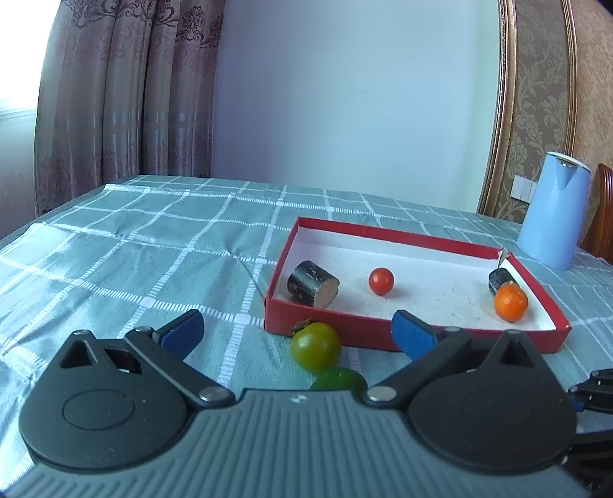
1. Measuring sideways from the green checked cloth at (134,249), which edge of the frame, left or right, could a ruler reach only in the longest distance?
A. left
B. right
B
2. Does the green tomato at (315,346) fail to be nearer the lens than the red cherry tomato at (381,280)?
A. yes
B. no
B
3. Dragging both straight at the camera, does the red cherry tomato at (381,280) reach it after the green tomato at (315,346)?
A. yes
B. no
A
